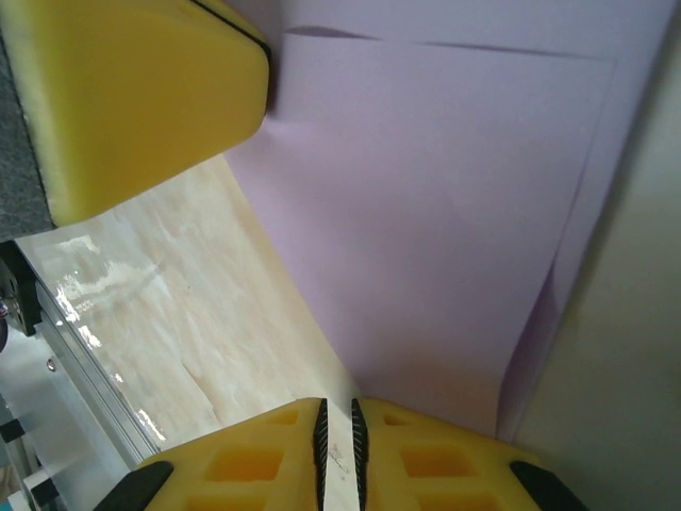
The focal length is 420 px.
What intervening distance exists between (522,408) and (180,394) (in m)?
0.136

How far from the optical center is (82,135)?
2.08 inches

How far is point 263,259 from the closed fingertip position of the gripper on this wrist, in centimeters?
4.1

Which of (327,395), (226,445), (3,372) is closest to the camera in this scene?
(226,445)

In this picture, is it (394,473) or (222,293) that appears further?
(222,293)

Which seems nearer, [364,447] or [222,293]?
[364,447]

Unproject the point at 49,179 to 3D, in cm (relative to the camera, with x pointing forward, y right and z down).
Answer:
(5.4, -3.8, -1.1)

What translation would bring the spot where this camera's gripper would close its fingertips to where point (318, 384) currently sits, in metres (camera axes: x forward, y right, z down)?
(0.007, -0.006, -0.005)

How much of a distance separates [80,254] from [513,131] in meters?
0.194

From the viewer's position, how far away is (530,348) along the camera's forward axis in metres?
0.062

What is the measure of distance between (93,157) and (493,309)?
2.40 inches

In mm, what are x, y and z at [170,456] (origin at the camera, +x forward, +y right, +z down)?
(66, -27, 31)

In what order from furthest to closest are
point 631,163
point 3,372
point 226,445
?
1. point 3,372
2. point 226,445
3. point 631,163

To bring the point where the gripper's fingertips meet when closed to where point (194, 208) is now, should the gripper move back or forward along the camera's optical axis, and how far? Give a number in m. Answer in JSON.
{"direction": "forward", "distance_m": 0.018}

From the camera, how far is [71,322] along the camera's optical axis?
0.237 meters

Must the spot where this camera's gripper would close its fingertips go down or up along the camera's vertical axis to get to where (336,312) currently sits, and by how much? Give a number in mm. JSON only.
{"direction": "up", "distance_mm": 24}

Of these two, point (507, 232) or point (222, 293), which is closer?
point (507, 232)

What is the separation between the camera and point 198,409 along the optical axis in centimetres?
15.6

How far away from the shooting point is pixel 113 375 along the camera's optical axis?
0.713 ft

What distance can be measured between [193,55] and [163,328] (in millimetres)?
115

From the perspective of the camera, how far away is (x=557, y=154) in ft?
0.169

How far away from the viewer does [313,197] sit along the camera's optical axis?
8.1 cm

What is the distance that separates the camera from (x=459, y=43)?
5.5 centimetres

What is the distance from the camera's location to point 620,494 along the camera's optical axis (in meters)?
0.061

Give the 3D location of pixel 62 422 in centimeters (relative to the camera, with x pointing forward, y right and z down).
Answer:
(37.6, -25.3, 14.7)

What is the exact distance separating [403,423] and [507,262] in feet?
0.120
